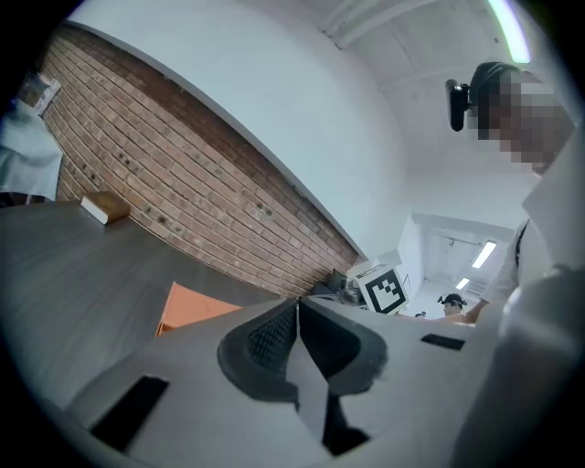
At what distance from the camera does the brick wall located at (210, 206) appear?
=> ~0.641 m
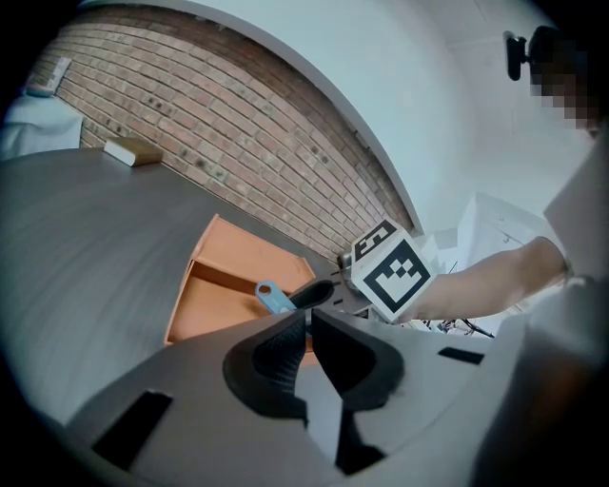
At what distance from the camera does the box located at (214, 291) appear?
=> ~0.200 m
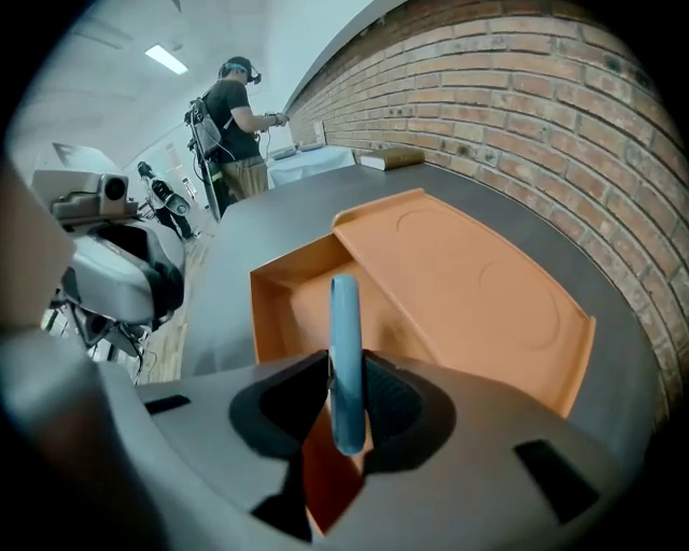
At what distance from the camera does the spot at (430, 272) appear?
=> ~0.118 m
